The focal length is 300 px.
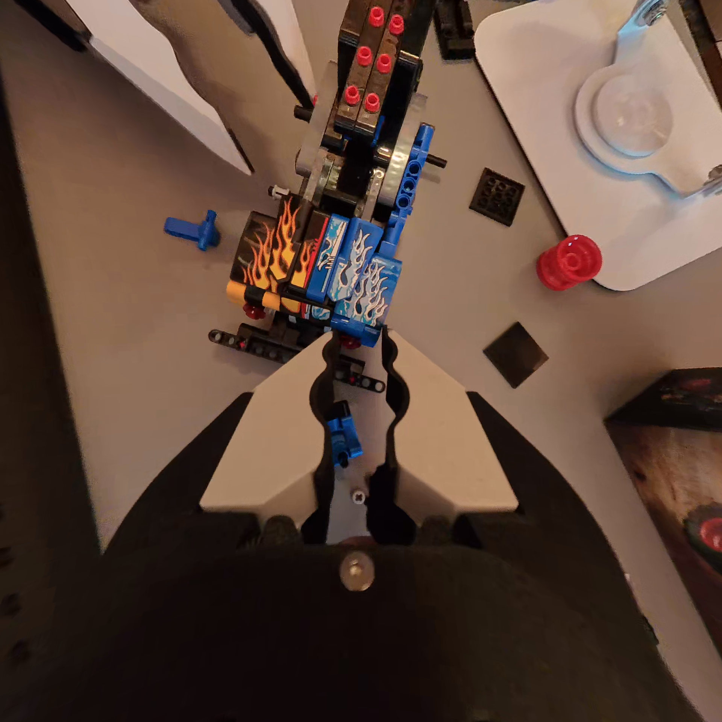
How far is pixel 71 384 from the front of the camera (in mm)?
172

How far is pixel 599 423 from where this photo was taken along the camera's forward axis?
0.668 ft

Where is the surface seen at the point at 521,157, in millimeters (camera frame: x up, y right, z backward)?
(148, 116, -220)

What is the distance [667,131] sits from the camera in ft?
0.72

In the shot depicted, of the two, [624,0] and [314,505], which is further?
[624,0]

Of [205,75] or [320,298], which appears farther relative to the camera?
[205,75]

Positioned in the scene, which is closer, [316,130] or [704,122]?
[316,130]

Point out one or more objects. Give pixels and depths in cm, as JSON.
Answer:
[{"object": "vehicle", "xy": [351, 250], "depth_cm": 13.1}, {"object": "blue connector", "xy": [193, 230], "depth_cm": 18.2}]

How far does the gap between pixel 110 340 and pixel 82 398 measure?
35mm

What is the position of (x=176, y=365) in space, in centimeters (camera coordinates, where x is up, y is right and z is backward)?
(-0.3, -10.9, -18.0)

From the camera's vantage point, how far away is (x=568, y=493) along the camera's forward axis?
0.216ft

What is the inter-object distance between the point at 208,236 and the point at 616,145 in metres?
0.28

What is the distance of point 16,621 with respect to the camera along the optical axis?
0.14 metres

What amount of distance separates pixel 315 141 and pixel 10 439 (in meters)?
0.21

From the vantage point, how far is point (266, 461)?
0.07 meters

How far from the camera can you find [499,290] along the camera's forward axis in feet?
0.68

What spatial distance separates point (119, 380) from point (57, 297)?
0.198 feet

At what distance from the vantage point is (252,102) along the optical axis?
0.662ft
